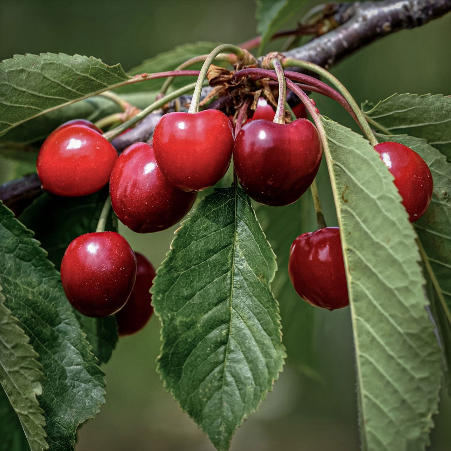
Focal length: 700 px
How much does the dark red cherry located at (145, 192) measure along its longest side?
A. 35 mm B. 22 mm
B. 22 mm
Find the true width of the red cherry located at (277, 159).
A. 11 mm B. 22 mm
B. 22 mm
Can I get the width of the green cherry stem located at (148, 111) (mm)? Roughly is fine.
2 mm
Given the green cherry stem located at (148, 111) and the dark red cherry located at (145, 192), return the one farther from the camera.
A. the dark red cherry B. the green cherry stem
B. the green cherry stem
